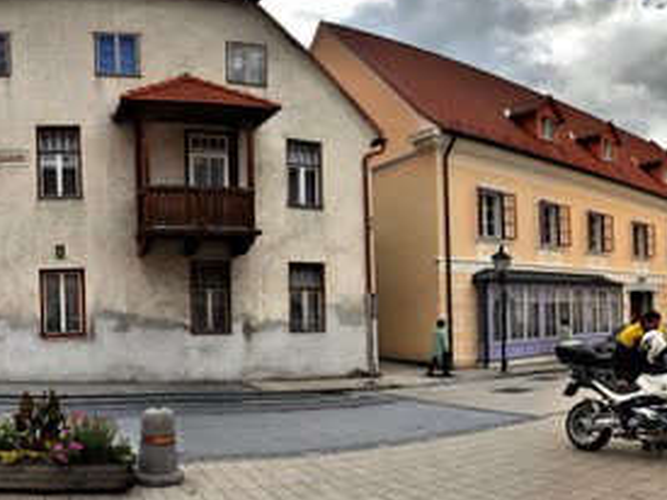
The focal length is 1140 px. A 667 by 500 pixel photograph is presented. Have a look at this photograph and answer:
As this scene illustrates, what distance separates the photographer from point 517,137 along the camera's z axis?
30378 millimetres

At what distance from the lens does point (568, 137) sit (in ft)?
114

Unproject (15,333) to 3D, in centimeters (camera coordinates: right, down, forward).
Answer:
(-554, 147, 2065)

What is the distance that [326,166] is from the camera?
2272 centimetres

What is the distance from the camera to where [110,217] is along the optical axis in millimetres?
20816

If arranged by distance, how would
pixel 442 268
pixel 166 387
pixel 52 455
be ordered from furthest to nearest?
pixel 442 268, pixel 166 387, pixel 52 455

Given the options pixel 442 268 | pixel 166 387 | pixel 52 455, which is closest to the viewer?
pixel 52 455

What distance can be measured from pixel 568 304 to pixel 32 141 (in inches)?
610

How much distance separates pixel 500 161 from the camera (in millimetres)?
28284

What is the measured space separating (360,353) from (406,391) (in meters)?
2.75

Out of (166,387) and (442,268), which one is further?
(442,268)

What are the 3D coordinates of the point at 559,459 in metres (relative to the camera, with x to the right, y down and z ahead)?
(2.21, 2.04, 11.03)

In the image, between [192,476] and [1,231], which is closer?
[192,476]

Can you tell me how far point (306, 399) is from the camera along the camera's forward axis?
18.7 m

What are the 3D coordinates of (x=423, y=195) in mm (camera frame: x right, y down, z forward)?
(2143, -1280, 26650)

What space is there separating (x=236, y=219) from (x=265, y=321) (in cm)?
219

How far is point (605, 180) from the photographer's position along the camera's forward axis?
33.2 metres

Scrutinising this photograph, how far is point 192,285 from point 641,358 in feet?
32.4

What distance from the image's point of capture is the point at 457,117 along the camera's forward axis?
28.1m

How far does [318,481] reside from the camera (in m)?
9.79

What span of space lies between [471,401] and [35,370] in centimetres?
785

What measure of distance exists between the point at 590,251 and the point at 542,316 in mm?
4442
